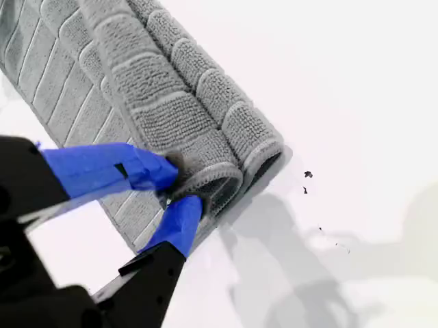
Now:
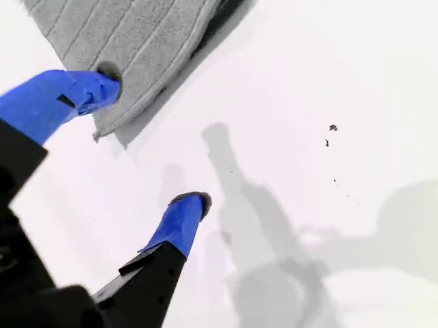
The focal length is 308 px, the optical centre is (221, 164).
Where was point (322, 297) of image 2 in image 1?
out of view
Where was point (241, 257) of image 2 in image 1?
[236, 313]
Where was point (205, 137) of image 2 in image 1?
hidden
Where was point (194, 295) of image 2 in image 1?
out of view
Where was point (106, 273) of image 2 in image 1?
out of view
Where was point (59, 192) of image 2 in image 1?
[53, 257]
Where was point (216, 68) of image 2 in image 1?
hidden
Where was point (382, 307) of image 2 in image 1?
out of view
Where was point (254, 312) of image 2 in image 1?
out of view
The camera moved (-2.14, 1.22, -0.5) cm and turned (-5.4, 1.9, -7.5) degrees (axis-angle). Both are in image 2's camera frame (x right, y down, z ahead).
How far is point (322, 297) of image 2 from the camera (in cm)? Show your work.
Same point in image 1: out of view, so can't triangulate
Depth by eye ≈ 18.0 cm
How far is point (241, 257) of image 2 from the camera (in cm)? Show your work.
Same point in image 1: (236, 313)
Lens distortion: small
Corrected for the turn = (236, 313) rotated by (5.4, -1.9, 7.5) degrees = (208, 279)
Parallax in x = 208 - 241 = -33 px
Pixels from centre = 208 - 221 = -13 px
Depth = (focal length * move right - pixels from centre * move ahead) / parallax = (308 * (-2.14) - (-13) * (-0.5)) / (-33) = (-659.12 - 6.5) / (-33) = -665.62 / (-33) = 20.2 cm
